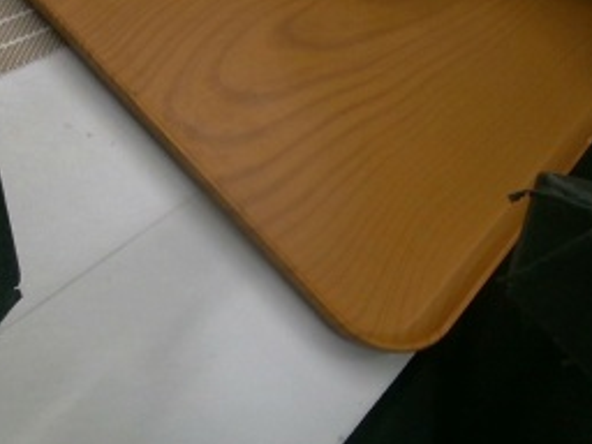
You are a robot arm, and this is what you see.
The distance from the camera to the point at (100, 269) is 17.6 cm.
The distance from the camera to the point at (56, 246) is 17.3 cm.
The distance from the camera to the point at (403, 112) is 26.8 cm.
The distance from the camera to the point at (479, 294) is 23.5 cm.
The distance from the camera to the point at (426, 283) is 22.5 cm.
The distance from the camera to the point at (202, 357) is 17.6 cm.
